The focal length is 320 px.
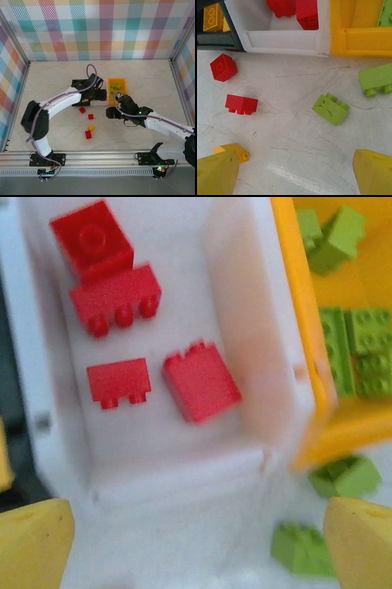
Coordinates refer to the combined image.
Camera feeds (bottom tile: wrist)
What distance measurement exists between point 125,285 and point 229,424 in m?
0.109

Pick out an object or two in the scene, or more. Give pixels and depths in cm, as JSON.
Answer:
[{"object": "white bin", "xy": [28, 360], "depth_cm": 12.2}]

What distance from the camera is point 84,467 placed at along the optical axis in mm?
162

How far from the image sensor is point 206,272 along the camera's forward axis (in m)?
0.221

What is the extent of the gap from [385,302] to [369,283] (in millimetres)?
20

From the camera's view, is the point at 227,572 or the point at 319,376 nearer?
the point at 319,376

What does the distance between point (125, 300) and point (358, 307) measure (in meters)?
0.177

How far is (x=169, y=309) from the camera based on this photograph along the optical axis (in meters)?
0.213

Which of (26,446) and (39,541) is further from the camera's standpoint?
(26,446)

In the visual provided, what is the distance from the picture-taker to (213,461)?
6.69 inches

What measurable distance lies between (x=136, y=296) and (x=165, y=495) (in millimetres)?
109

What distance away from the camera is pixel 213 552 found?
0.211 meters

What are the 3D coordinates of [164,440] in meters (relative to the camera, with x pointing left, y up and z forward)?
(0.020, -0.031, 0.206)

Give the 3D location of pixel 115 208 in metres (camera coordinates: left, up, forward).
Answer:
(0.051, 0.116, 0.200)

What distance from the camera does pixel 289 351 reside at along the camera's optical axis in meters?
0.146

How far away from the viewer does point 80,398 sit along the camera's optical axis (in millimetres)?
196

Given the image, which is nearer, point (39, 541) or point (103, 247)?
point (39, 541)

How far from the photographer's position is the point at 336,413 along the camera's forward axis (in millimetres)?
224
